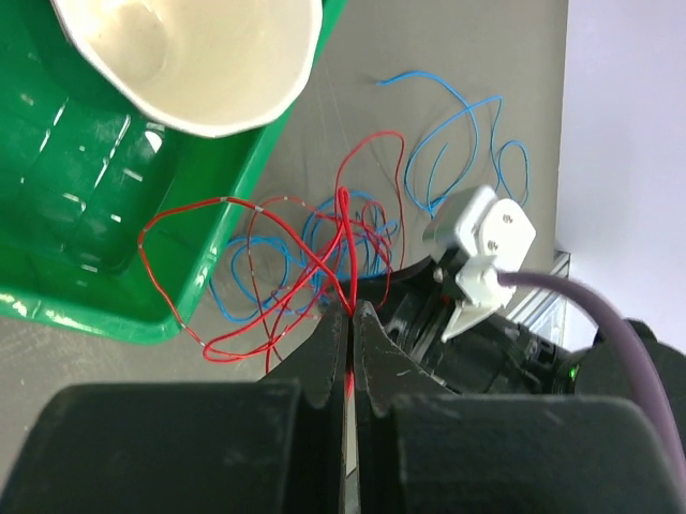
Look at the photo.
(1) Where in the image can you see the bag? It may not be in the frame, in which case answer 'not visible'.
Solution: not visible
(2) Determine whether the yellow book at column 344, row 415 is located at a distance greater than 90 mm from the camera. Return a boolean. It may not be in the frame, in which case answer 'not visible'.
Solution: not visible
